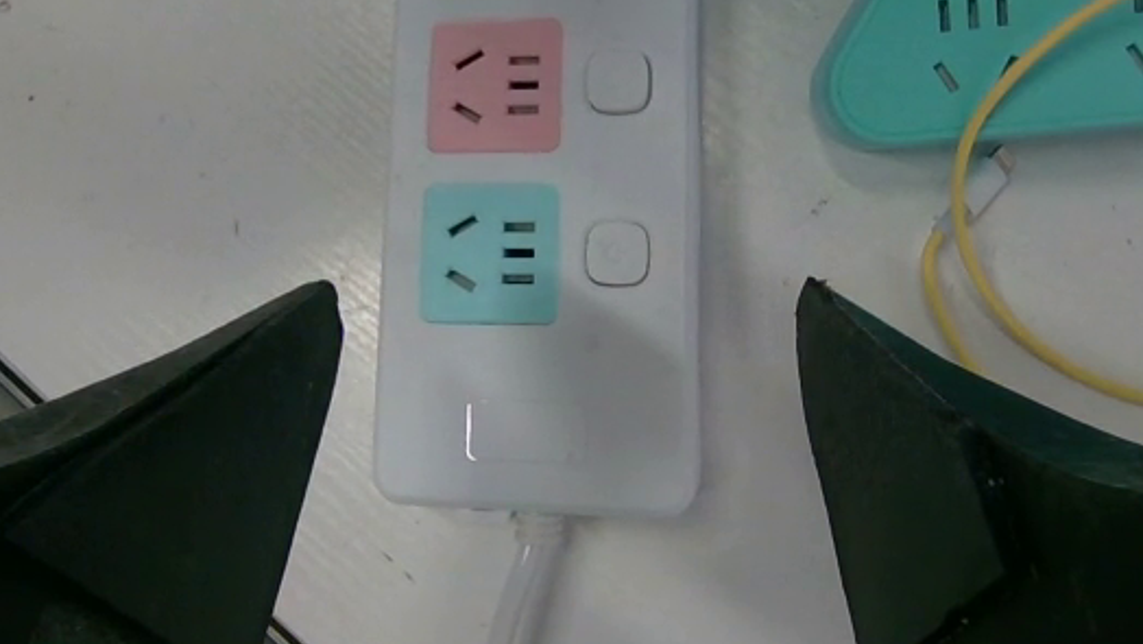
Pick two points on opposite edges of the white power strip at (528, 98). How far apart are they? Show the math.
Physical span ≈ 7.5 cm
Edges: (395, 98), (696, 98)
Apparent span = 696 - 395 = 301 px
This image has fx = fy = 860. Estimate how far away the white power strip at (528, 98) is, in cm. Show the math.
Distance = focal length * physical span / apparent span = 860 * 7.5 / 301 = 21.4 cm
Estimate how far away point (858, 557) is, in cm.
11.3
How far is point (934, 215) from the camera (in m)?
0.223
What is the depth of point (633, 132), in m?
0.207
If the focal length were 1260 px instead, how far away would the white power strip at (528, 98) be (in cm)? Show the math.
Distance = focal length * physical span / apparent span = 1260 * 7.5 / 301 = 31.4 cm
